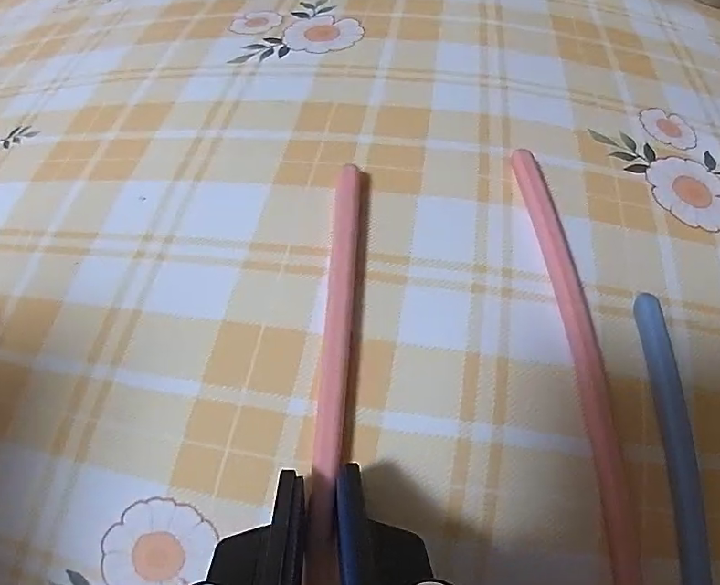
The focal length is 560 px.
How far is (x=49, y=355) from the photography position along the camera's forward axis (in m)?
0.15

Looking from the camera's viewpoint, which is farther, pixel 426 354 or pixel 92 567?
pixel 426 354

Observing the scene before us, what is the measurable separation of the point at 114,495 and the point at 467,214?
5.15 inches

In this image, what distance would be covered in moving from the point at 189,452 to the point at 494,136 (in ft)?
0.49

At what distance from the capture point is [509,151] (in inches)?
7.57

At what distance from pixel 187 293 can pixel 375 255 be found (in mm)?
57

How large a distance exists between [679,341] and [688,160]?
8.9 centimetres

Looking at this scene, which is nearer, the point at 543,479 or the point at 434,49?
the point at 543,479

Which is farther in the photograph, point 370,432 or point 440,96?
point 440,96

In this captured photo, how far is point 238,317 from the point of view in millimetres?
156

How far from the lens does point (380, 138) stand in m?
0.20

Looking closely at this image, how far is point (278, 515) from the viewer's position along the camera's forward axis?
0.320 ft

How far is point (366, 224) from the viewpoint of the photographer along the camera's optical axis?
0.570 feet

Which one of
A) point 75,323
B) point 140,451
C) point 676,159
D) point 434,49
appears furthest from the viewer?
point 434,49

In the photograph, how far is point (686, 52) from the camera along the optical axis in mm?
245

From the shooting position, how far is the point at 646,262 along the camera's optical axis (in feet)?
0.53

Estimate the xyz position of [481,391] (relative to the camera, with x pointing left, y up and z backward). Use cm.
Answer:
(-3.1, -2.5, -14.0)

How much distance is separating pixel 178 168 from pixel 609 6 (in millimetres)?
251

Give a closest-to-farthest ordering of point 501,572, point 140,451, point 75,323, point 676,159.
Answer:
point 501,572 < point 140,451 < point 75,323 < point 676,159

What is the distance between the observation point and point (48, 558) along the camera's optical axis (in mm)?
116

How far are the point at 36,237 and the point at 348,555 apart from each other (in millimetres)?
163

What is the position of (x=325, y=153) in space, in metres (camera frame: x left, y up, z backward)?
(0.012, 0.049, -0.195)

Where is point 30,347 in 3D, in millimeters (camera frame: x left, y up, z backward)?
(102, -15, -154)
